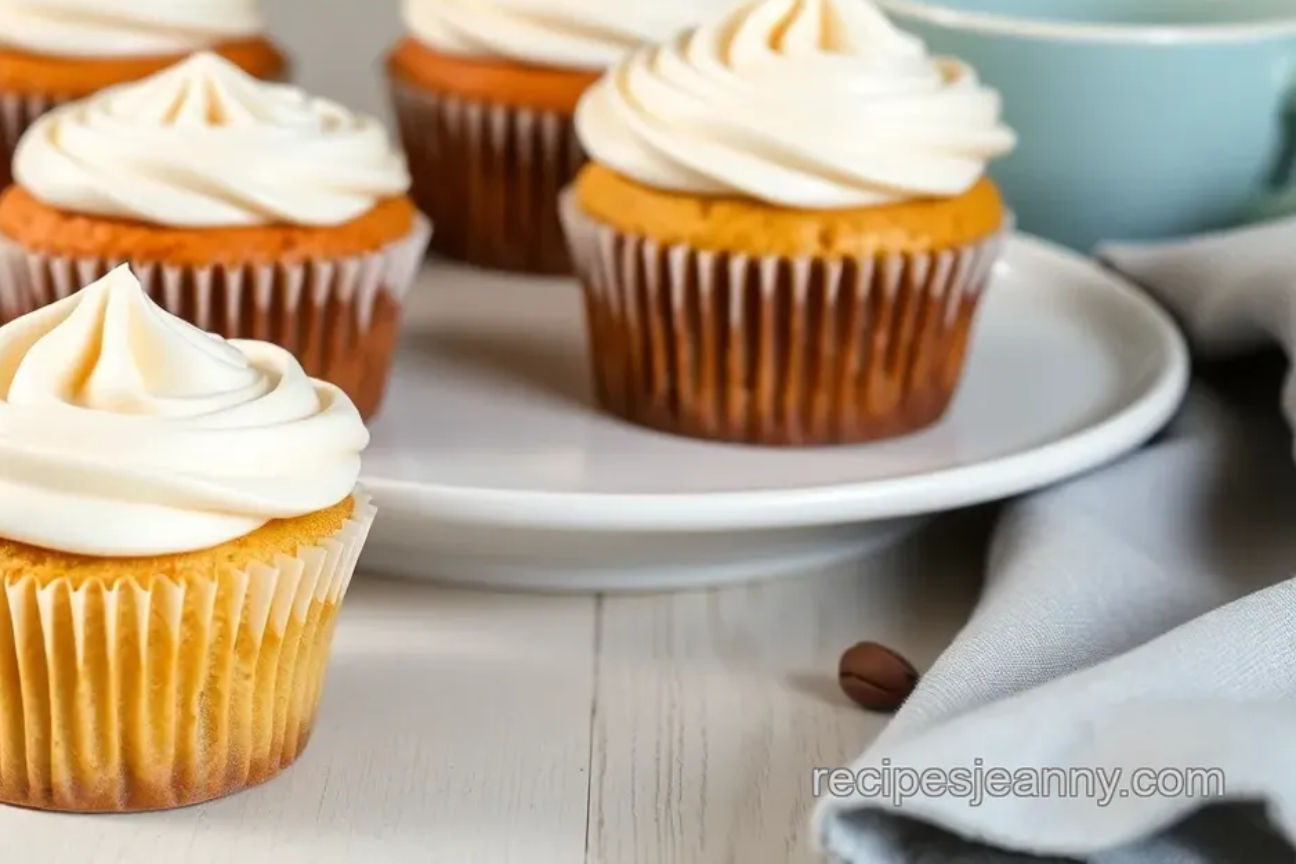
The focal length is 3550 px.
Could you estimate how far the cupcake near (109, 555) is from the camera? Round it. Close to 0.48 meters.
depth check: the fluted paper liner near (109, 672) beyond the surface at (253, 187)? no
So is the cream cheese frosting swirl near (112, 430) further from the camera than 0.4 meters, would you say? yes
